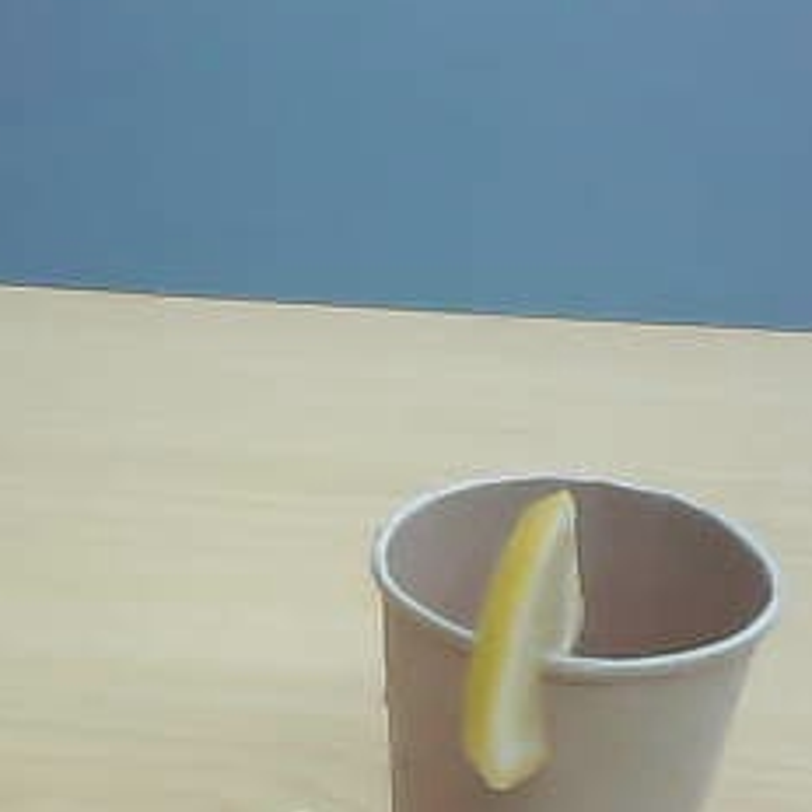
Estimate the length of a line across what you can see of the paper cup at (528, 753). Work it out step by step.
Actual size ≈ 6.0 cm
Edges: (390, 761), (722, 742)
Apparent size = √((722 − 390)² + (761 − 742)²) = 333 px
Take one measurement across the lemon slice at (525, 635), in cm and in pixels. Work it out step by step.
Actual size ≈ 4.8 cm
Edges: (490, 789), (558, 493)
Apparent size = √((558 − 490)² + (789 − 493)²) = 304 px
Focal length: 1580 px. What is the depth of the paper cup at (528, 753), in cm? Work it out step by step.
Distance = focal length × actual size / apparent size = 1580 × 6.0 / 333 = 28.5 cm
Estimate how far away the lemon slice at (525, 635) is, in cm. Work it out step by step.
Distance = focal length × actual size / apparent size = 1580 × 4.8 / 304 = 24.9 cm
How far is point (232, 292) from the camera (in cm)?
70.4
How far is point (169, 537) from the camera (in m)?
0.50
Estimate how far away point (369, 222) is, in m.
0.68
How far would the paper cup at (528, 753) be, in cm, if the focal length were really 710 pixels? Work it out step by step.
Distance = focal length × actual size / apparent size = 710 × 6.0 / 333 = 12.8 cm
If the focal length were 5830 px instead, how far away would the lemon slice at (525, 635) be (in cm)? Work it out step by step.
Distance = focal length × actual size / apparent size = 5830 × 4.8 / 304 = 92.1 cm
